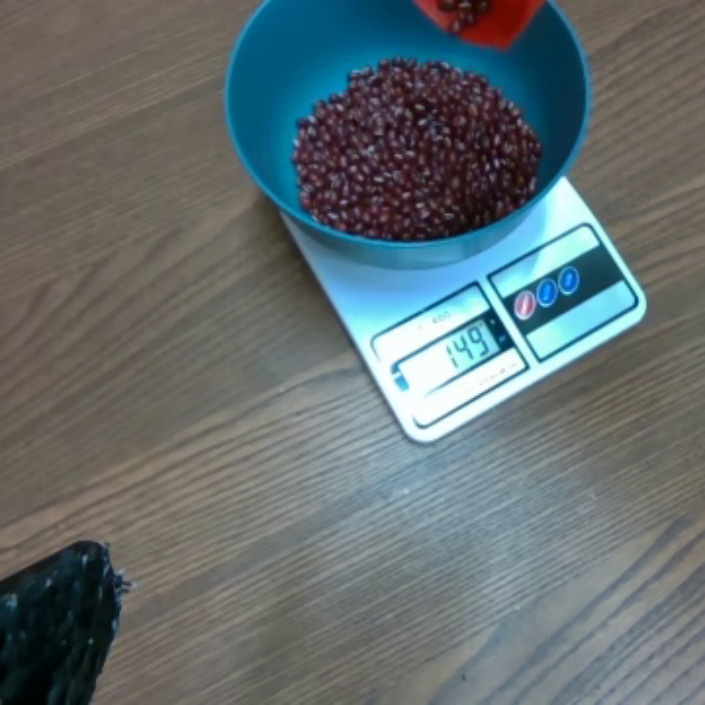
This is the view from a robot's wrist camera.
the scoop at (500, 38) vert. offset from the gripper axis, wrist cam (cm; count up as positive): 7.4
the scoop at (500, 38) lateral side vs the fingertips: right
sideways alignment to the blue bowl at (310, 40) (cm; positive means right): -6.2
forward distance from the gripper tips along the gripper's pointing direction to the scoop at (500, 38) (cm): 19.4
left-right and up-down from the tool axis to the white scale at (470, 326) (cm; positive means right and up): [2.3, -6.6]
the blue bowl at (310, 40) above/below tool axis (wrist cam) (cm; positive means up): 7.4
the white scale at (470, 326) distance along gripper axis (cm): 24.5
